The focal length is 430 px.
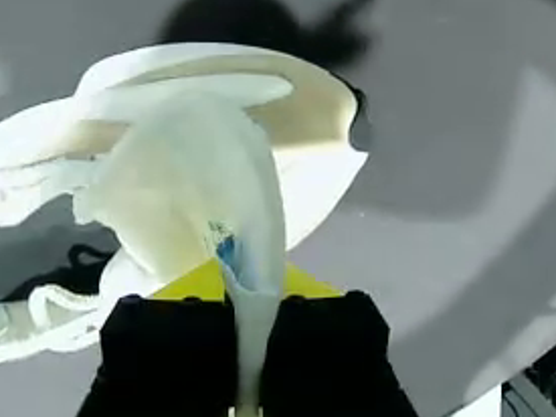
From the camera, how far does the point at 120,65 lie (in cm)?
16.6

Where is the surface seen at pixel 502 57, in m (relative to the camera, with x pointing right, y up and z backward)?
(0.135, 0.080, -0.218)

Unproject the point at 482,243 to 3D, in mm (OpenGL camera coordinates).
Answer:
(136, -30, -267)

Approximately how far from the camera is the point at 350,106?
0.154m

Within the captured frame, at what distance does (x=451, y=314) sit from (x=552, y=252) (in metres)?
0.099

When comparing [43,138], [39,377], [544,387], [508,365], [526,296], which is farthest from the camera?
[544,387]

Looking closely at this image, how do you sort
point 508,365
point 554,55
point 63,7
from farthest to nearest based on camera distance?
point 508,365
point 554,55
point 63,7

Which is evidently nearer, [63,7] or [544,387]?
[63,7]

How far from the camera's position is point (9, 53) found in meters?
0.168

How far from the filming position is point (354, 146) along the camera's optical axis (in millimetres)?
157

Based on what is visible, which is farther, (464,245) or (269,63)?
(464,245)

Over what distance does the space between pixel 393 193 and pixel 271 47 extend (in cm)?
10.6

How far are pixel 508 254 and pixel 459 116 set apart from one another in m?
0.119

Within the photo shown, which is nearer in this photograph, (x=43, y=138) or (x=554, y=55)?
(x=43, y=138)

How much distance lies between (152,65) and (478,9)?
0.586 ft

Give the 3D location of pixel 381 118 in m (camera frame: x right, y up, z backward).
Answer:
(0.054, 0.045, -0.217)

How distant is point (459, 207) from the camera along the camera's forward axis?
0.822ft

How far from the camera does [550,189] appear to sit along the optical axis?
26.5cm

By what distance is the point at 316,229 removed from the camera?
0.235 meters

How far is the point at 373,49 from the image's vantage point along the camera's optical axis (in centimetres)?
20.1

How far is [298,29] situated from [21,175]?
141 millimetres

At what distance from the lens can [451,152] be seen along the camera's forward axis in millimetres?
234

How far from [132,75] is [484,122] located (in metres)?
0.196
